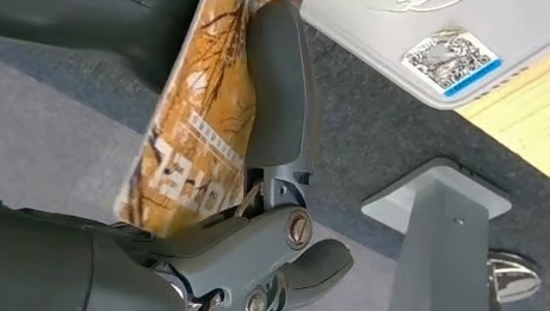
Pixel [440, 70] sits 6.7 inches from the camera.
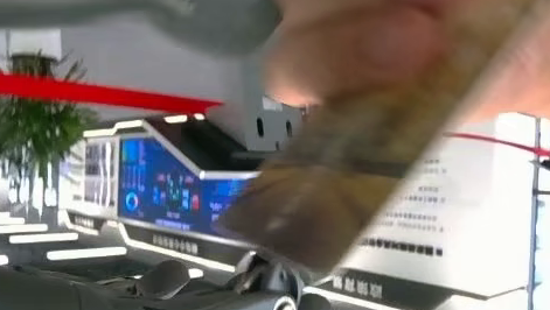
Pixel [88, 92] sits 47.8 inches from the camera.
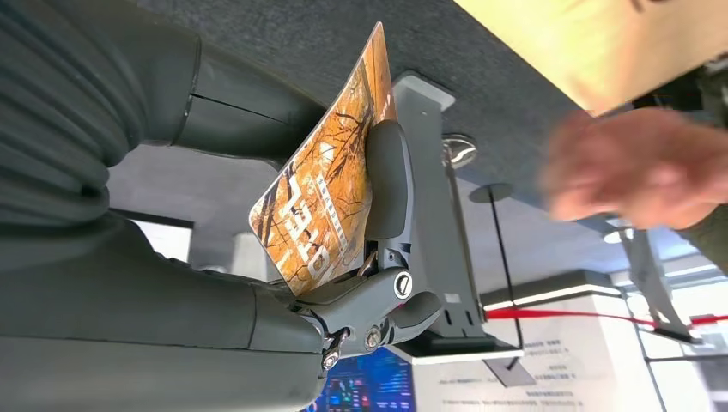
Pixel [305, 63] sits 53.6 inches from the camera.
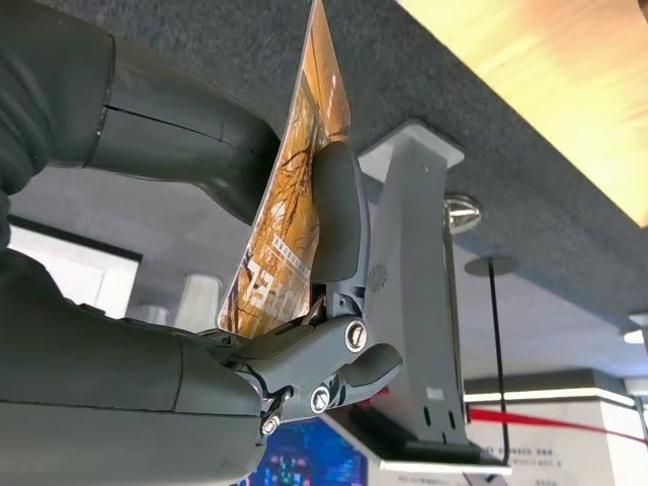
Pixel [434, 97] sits 54.6 inches from the camera.
